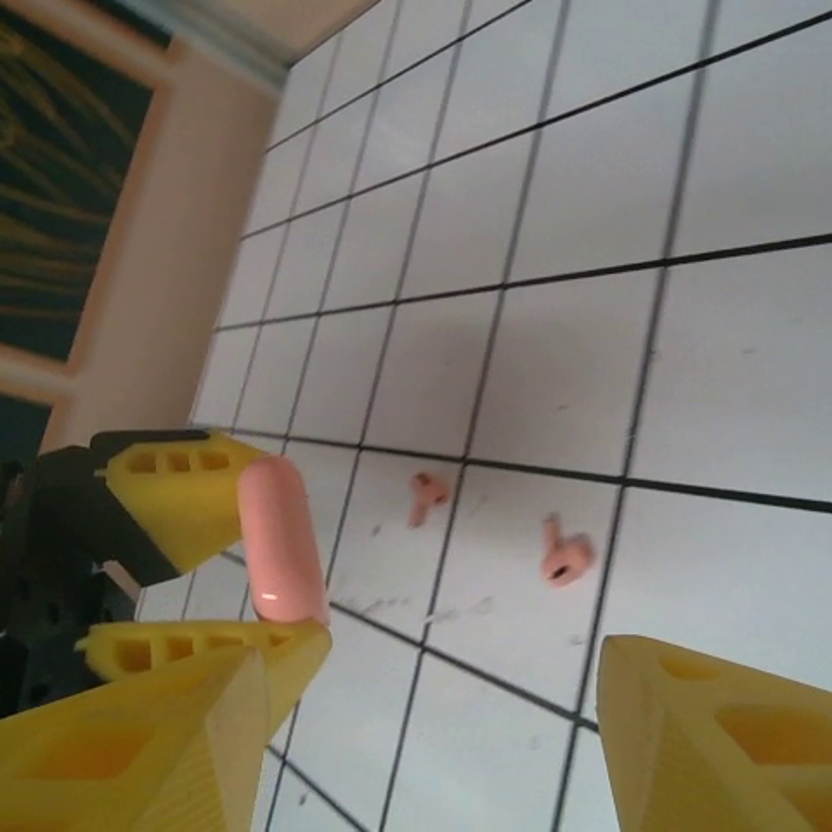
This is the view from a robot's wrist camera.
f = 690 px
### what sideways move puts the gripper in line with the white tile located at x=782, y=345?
13.6 cm to the right

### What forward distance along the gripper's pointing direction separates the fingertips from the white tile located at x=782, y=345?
17.5 cm

